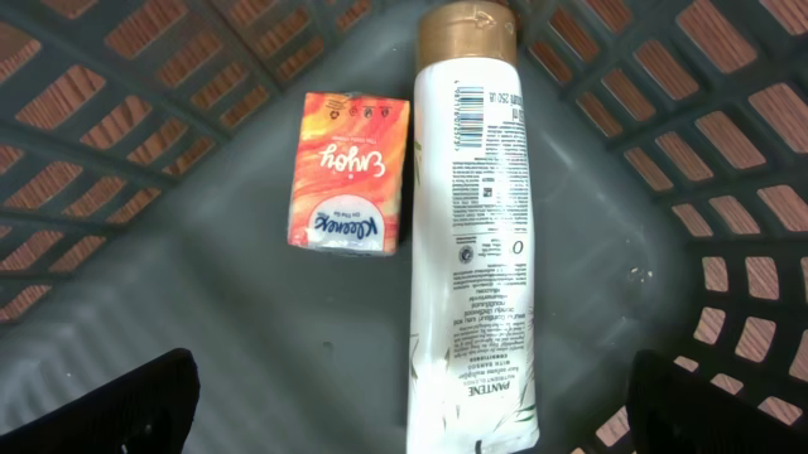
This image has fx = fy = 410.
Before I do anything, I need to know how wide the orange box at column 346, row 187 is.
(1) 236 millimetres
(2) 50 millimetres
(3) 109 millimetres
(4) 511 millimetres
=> 2
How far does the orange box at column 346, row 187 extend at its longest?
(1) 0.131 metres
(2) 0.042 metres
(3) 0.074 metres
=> 3
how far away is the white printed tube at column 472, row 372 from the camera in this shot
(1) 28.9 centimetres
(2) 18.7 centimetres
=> 2
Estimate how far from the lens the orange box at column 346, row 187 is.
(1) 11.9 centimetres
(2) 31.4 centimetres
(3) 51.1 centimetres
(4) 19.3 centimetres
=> 4
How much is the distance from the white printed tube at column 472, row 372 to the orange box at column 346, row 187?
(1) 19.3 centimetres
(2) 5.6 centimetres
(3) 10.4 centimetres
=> 3
